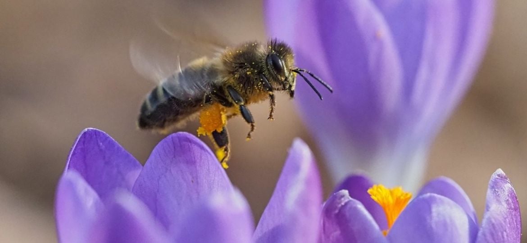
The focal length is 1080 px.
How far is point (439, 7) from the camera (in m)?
0.08
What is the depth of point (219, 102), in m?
0.08
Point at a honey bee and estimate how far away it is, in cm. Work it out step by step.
Pixel: (224, 90)
Edge pixels: (137, 121), (308, 71)
Apparent size = √((308 − 137)² + (121 − 71)²) = 178 px
Real size ≈ 1.4 cm
Depth = focal length × real size ÷ apparent size = 1080 × 1.4 ÷ 178 = 8.5 cm
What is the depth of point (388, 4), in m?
0.08
